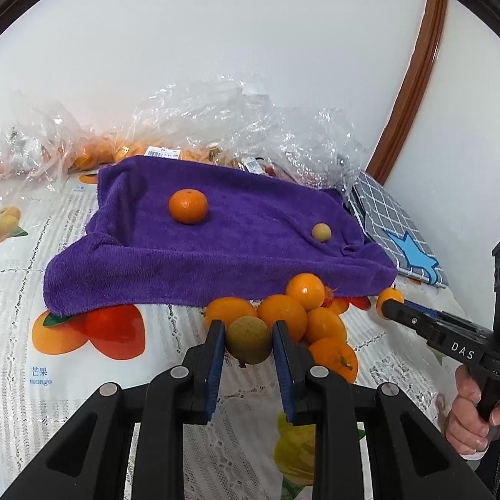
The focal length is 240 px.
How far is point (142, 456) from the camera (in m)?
0.040
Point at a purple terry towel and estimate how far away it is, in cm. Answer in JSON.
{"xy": [252, 242], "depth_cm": 25.9}
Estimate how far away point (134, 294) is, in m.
0.153
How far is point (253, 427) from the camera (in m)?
0.118
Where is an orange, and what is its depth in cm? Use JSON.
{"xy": [276, 308], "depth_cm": 16.3}
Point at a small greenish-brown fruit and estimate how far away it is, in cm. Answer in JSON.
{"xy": [248, 335], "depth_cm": 11.0}
